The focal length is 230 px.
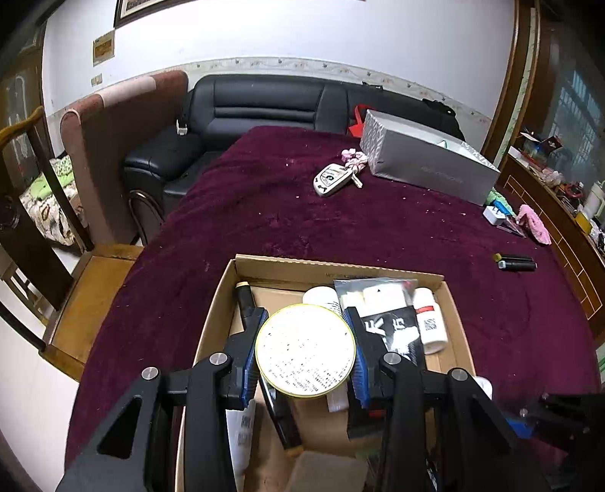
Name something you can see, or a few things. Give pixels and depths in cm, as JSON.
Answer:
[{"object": "dark red cloth", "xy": [397, 226], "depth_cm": 30.7}, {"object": "grey carton", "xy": [428, 165], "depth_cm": 37.2}, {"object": "key fob", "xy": [332, 179], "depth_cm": 34.4}, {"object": "round yellow-rimmed jar", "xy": [305, 350], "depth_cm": 8.3}, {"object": "cardboard box", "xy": [332, 270], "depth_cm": 19.2}]

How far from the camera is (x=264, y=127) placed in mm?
533

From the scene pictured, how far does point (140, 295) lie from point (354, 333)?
0.628 ft

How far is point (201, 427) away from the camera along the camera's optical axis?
4.3 cm

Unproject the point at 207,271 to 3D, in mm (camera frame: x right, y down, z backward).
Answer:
(-90, 24, -208)

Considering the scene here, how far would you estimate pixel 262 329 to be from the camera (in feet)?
0.289

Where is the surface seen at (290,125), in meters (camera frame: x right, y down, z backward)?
(-0.069, -0.687, -1.204)

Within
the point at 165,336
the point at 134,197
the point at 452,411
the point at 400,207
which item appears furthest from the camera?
the point at 134,197

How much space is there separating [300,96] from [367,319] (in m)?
1.336

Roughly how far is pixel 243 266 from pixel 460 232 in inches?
13.59

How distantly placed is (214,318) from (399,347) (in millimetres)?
129

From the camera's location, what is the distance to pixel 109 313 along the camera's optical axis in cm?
15.7

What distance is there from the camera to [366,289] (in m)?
0.175

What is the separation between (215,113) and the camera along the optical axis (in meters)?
1.169

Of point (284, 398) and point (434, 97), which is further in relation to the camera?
point (434, 97)

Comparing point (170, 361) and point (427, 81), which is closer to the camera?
point (170, 361)

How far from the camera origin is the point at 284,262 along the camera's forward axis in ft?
0.612

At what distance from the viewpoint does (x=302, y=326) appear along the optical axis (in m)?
0.090
